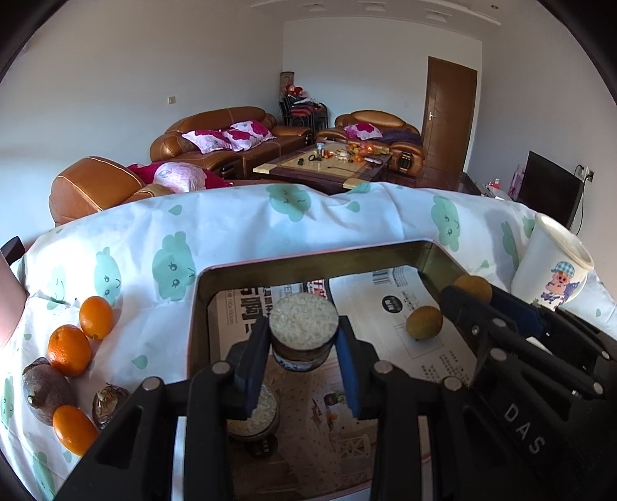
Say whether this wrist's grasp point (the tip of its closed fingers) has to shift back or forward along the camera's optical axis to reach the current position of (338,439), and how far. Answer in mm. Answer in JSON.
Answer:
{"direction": "back", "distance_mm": 21}

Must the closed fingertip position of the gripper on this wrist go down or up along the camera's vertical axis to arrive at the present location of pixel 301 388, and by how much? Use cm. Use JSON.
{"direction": "down", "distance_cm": 4.5}

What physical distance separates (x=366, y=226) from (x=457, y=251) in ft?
0.39

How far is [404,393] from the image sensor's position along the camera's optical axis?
6.3 cm

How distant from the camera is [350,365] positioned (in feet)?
0.27

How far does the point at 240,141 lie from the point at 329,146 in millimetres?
946

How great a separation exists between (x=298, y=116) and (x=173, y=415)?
4.08 metres

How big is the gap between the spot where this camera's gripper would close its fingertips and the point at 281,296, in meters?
0.06

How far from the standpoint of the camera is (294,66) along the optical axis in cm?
322.5

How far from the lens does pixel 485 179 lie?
8.242ft

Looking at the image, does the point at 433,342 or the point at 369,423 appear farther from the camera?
the point at 433,342

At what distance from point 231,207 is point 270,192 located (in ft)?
0.13

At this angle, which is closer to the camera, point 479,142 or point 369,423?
point 369,423

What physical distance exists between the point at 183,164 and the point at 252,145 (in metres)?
1.41

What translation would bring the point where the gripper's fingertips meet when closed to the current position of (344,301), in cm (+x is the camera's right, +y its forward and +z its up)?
(3.5, 6.1, 0.3)

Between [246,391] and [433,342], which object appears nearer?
[246,391]

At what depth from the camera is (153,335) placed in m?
0.15

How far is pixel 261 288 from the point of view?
18.6 centimetres

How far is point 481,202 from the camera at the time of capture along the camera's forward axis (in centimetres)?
24.5

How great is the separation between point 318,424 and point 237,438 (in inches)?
1.96

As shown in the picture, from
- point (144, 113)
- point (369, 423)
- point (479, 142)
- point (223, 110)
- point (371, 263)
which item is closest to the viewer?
point (369, 423)

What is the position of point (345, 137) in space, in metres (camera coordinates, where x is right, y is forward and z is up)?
(0.611, 2.937, 1.770)

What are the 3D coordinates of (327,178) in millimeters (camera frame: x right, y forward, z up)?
(155, 1368, 519)

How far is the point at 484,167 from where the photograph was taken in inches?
100.25

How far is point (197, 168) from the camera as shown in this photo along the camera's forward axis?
1.17m

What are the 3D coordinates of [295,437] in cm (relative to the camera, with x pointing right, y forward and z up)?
(-0.4, 11.0, -10.2)

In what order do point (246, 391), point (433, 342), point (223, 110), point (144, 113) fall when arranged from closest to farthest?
point (246, 391)
point (433, 342)
point (144, 113)
point (223, 110)
